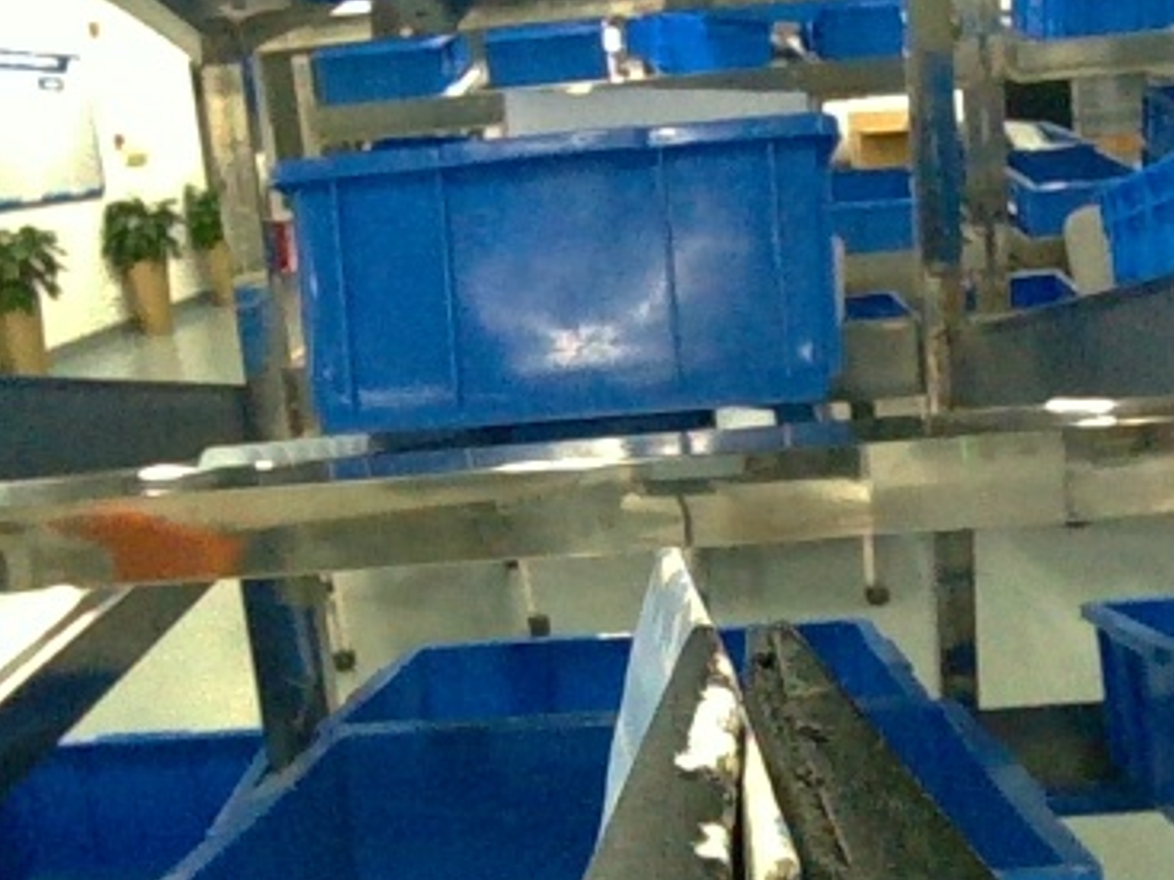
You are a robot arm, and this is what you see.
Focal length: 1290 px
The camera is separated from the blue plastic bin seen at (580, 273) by 79.7 cm.
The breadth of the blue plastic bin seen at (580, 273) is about 17.5 cm.
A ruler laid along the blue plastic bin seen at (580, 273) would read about 32.8 cm.
